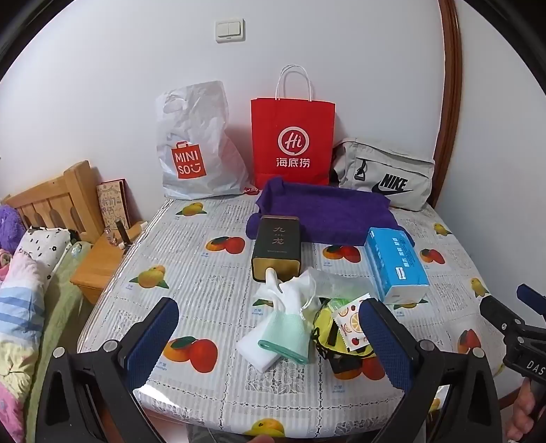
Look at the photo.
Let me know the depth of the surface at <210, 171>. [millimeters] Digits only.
529

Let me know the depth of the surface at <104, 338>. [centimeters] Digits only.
24

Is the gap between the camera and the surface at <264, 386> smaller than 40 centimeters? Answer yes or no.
yes

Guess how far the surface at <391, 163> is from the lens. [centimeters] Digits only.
56

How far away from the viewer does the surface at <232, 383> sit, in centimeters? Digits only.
22

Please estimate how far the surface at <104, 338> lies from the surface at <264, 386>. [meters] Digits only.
0.28

